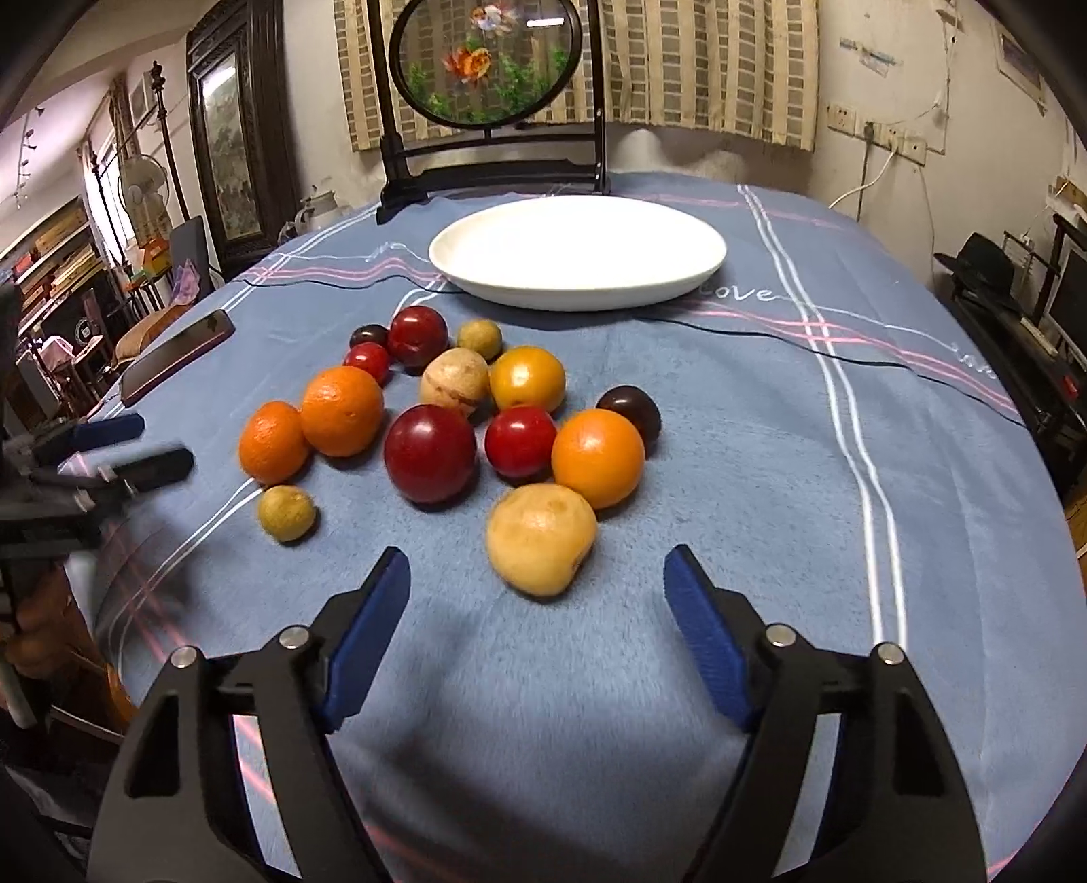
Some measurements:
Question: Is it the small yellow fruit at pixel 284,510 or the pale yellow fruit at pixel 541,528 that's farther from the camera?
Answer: the small yellow fruit

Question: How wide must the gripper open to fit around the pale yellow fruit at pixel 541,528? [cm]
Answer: 3.5 centimetres

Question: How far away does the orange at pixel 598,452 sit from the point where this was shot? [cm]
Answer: 15.2 centimetres

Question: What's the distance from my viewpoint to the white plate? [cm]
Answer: 36.2 centimetres

